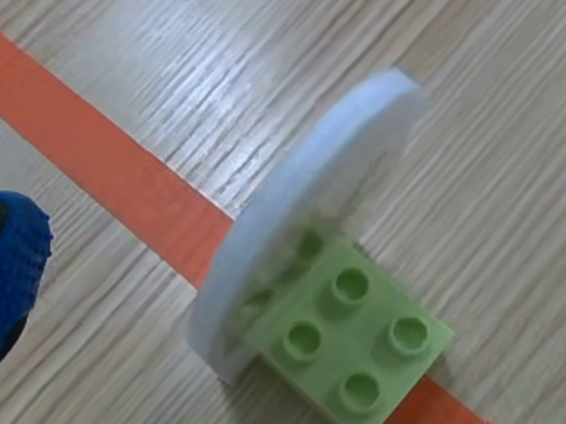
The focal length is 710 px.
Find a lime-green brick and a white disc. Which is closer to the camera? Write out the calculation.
Lime-green brick: pixel (338, 331), depth ≈ 16.2 cm
White disc: pixel (326, 160), depth ≈ 12.1 cm
Depths: 12.1 < 16.2
Closer to the camera: white disc
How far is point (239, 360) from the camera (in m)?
0.168
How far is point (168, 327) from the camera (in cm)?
18.6
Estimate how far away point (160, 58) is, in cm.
21.8
